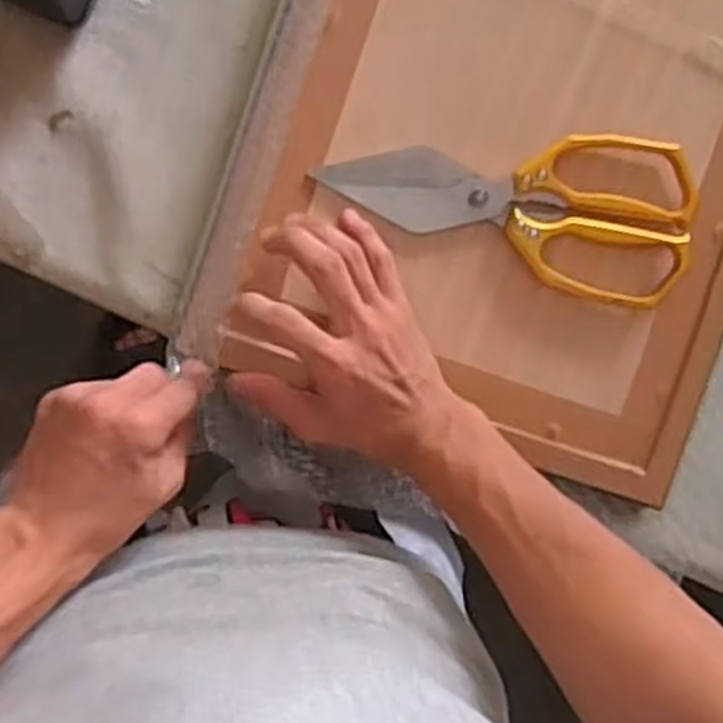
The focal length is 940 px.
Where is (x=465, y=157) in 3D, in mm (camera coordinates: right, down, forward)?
(61, -119, 551)

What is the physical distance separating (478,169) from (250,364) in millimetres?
176

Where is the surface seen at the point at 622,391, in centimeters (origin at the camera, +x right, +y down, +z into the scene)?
(16.5, 1.9, 58.7)

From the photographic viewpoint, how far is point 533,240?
553 mm

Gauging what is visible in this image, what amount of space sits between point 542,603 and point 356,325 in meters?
0.170

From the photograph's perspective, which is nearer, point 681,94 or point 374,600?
point 374,600

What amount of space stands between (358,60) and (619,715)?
37.6 centimetres

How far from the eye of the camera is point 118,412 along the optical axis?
44.8cm

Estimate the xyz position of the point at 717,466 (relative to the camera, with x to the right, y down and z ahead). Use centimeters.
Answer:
(23.6, 7.0, 61.5)

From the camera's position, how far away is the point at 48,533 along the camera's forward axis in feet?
1.460

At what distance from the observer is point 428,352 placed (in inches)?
21.22

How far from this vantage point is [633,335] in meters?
0.585

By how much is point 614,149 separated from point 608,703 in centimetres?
32.3

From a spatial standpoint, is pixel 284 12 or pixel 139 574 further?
pixel 284 12

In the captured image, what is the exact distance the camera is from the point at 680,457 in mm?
595

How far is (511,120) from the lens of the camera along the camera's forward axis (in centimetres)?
55.6

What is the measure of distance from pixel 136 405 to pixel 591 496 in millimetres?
304

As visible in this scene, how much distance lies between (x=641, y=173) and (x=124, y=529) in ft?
1.193

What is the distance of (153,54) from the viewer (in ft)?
1.768

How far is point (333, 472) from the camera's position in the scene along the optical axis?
1.846 ft

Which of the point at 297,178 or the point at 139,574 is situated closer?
the point at 139,574
